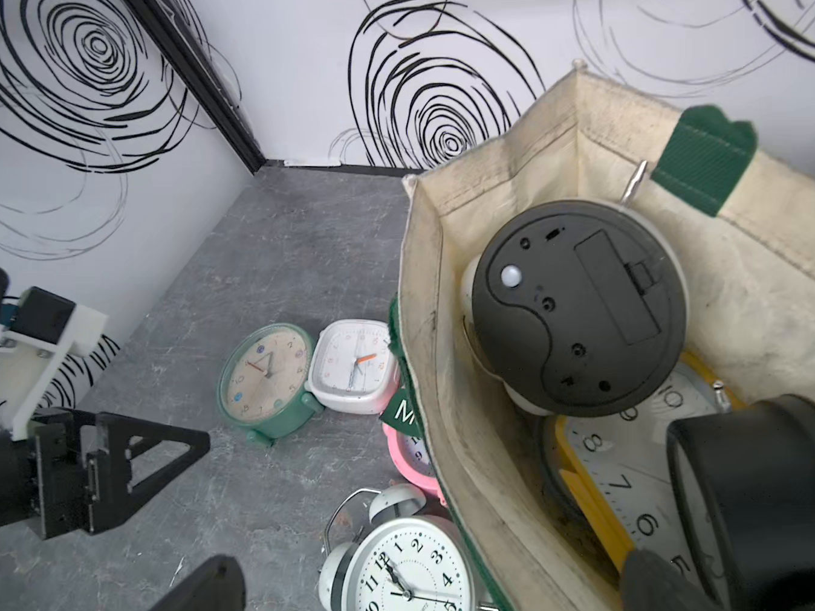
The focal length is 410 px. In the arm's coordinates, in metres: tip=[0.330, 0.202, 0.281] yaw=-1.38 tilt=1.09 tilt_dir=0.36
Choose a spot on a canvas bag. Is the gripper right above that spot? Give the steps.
Canvas bag: pixel (805, 307)
Spot straight below the gripper: (480, 594)
Error right in the image ≈ 0.147 m
Error up in the image ≈ 0.103 m
Image right, in the arm's axes = (cos(yaw), sin(yaw)) = (cos(-1.38), sin(-1.38)) = (0.190, -0.982)
Image up, in the arm's axes = (-sin(yaw), cos(yaw)) = (0.982, 0.190)
Move = error right × image right + error up × image up = 0.147 × (0.190, -0.982) + 0.103 × (0.982, 0.190) = (0.129, -0.125) m
New position = tip + move = (0.330, 0.202) + (0.129, -0.125) = (0.459, 0.077) m
Length of the move = √(0.129² + (-0.125)²) = 0.180 m
Lined up (within 0.02 m)? 0.180 ≥ 0.02, so no
